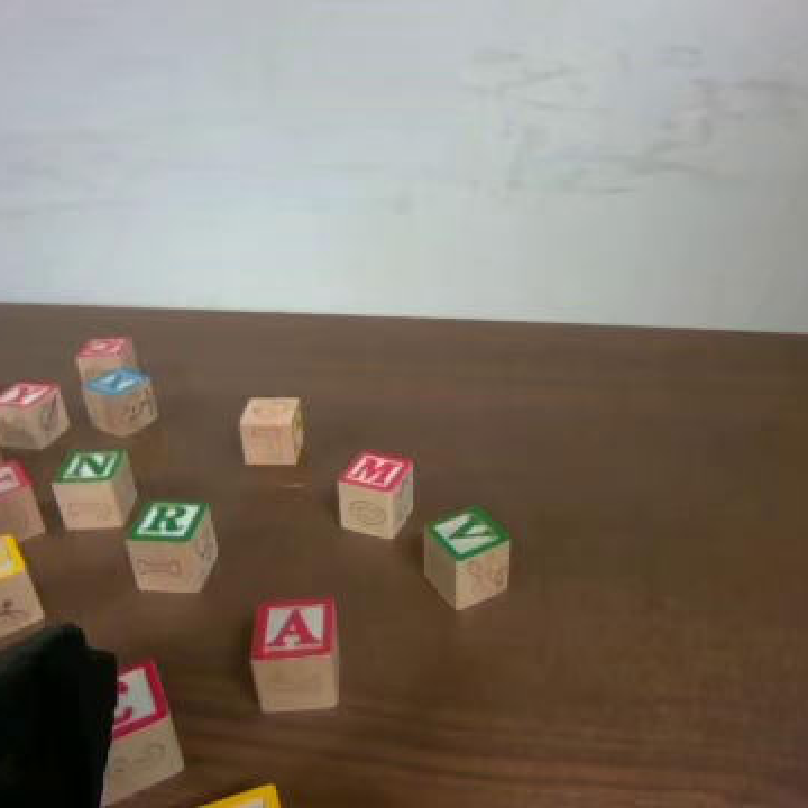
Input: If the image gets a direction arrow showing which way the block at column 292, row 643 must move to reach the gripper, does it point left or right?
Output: right
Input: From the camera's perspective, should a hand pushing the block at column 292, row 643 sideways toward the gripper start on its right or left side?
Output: left
